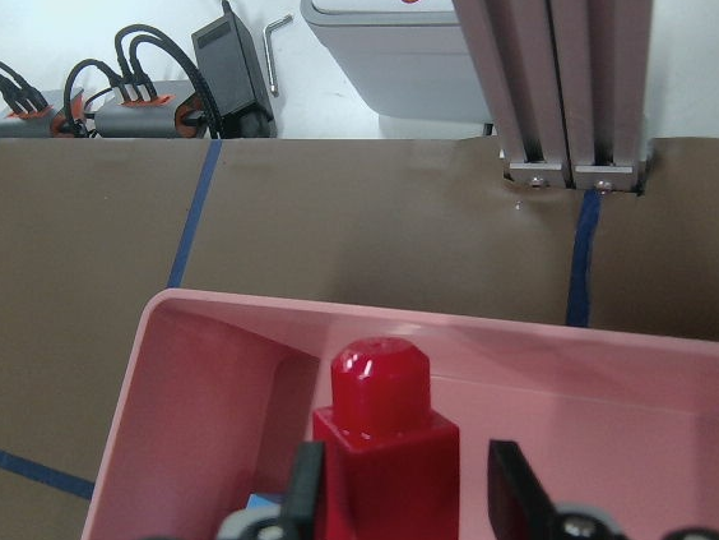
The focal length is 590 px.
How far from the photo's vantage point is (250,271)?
0.37 metres

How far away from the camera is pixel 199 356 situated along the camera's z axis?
27.8 cm

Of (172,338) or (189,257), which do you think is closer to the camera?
(172,338)

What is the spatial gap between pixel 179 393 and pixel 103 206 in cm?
22.9

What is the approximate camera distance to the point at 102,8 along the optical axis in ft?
1.98

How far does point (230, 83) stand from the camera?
1.612 feet

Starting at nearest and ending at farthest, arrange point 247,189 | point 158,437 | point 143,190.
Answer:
1. point 158,437
2. point 247,189
3. point 143,190

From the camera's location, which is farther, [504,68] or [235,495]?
[235,495]

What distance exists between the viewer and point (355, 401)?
0.496ft

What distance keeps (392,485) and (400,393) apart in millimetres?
22

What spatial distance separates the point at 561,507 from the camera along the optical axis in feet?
0.40

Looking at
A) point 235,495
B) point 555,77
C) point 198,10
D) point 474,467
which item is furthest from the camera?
point 198,10

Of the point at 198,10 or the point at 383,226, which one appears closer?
the point at 383,226

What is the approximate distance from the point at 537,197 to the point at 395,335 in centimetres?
13.0

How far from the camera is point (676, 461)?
25.4 centimetres

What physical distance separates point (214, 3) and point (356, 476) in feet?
1.69

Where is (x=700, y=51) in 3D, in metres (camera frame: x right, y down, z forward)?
(0.210, -0.134, 0.361)

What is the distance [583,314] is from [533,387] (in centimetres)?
4.4

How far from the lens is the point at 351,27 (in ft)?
1.08

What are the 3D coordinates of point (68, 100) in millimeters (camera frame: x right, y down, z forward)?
(-257, -150, 522)

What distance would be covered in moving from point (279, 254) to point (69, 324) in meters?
0.17

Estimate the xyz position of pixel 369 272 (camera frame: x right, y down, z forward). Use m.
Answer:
(0.005, 0.001, 0.341)

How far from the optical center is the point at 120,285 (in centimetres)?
41.1
